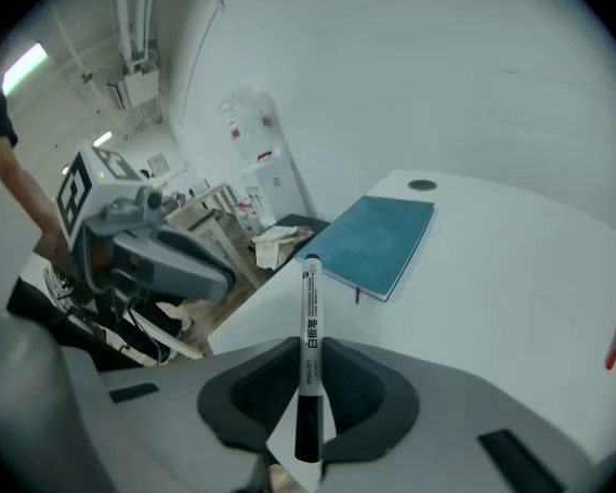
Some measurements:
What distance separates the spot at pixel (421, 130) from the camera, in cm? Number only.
46.0
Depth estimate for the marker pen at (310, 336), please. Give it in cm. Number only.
11.1
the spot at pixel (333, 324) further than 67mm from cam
Yes.
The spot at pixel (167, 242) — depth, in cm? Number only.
14.3
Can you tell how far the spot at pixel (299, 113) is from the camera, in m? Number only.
0.783
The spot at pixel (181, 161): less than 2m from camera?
No.
